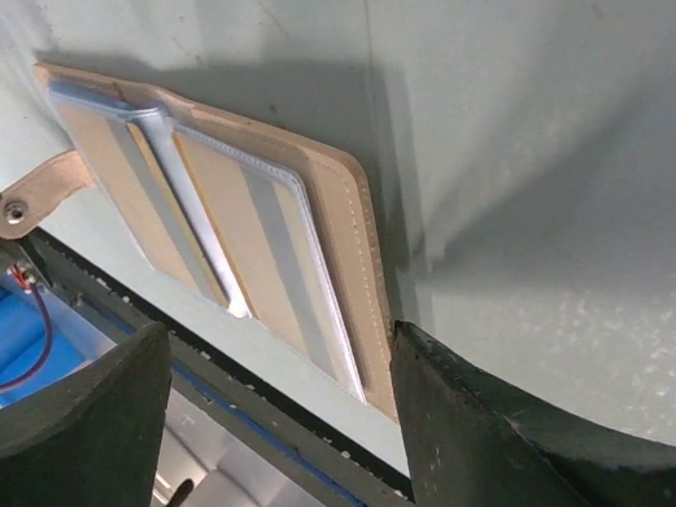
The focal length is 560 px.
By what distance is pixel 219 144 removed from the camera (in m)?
0.146

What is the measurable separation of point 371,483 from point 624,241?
229 mm

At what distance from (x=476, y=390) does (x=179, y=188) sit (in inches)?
4.68

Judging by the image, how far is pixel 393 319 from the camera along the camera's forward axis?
0.171 meters

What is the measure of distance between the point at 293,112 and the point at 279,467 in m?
0.319

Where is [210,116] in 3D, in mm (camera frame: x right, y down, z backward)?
(-34, -37, -149)

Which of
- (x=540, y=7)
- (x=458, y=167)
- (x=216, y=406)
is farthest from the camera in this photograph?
(x=216, y=406)

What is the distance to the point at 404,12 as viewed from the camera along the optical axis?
100 millimetres

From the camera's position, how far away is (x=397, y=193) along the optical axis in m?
0.133

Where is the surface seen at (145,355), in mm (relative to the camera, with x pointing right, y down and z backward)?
(-40, 21, -112)

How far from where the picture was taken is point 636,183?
0.316 ft

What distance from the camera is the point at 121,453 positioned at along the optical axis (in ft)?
0.313

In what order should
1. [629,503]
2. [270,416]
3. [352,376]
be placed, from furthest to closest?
1. [270,416]
2. [352,376]
3. [629,503]

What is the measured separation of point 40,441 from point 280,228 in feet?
0.306

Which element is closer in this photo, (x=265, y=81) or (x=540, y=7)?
(x=540, y=7)

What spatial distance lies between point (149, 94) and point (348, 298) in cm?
8.5

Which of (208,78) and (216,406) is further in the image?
(216,406)

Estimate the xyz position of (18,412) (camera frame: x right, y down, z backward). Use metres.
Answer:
(-0.049, 0.024, -0.080)

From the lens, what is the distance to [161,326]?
0.140 metres

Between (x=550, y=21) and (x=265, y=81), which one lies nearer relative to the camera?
(x=550, y=21)

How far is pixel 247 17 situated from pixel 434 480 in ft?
0.340

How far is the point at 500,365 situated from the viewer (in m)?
0.154

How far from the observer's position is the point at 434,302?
0.153 metres
